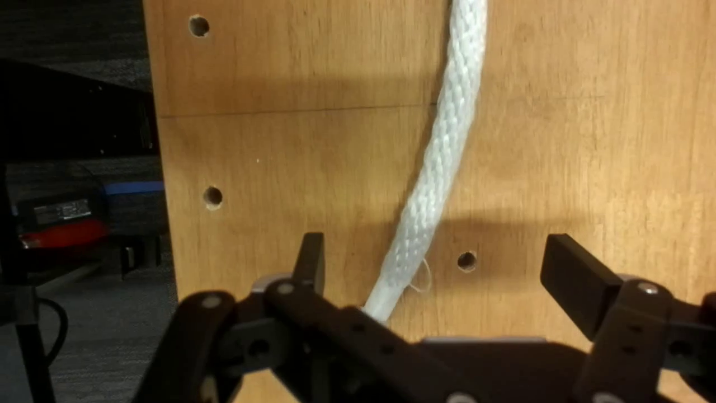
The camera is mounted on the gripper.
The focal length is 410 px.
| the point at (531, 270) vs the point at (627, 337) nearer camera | The point at (627, 337) |
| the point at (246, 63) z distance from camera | 0.195 metres |
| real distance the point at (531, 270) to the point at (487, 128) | 0.077 metres |
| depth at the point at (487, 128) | 0.201 metres |
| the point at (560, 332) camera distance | 0.217 metres |
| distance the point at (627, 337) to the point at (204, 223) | 0.181 metres |
